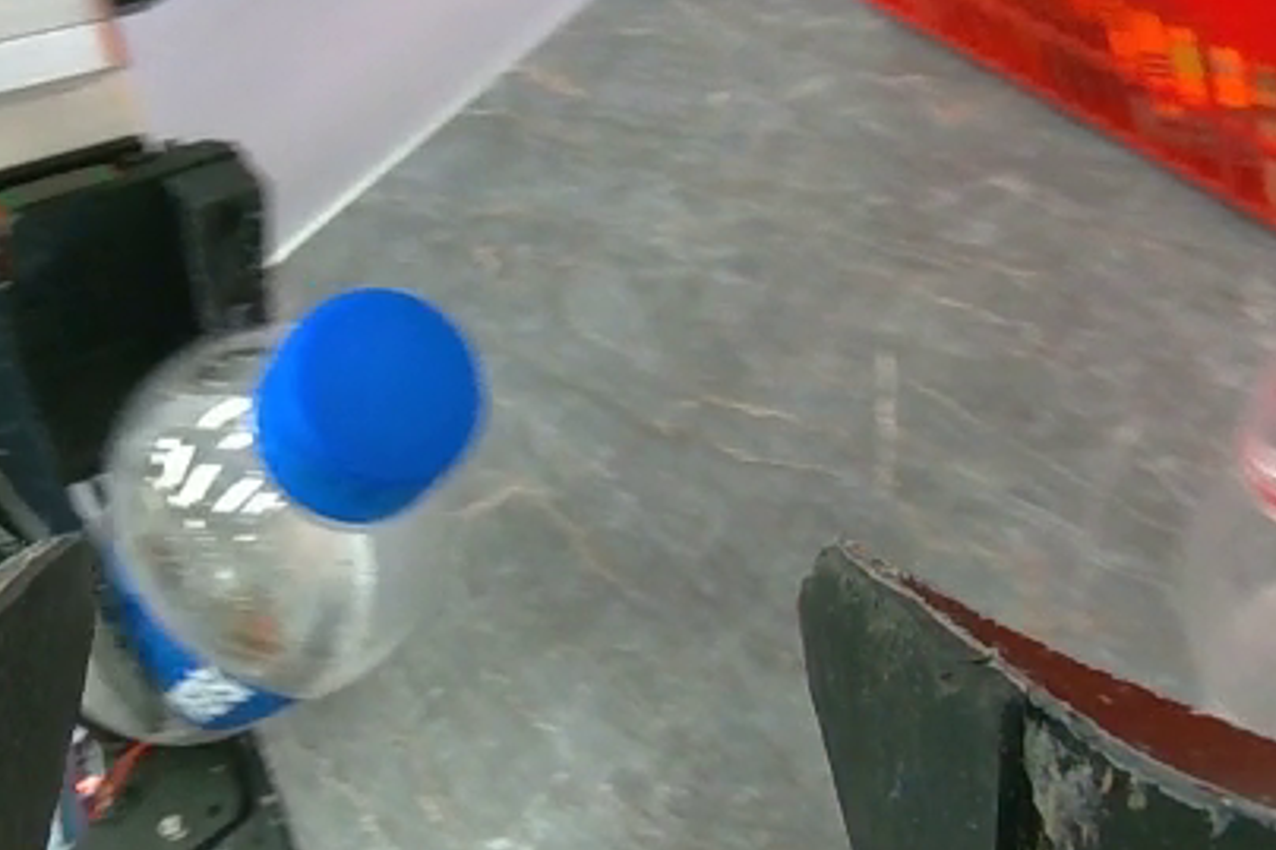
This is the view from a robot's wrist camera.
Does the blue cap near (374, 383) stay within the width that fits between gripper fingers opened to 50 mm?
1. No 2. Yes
2
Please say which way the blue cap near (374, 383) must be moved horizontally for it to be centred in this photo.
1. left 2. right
2
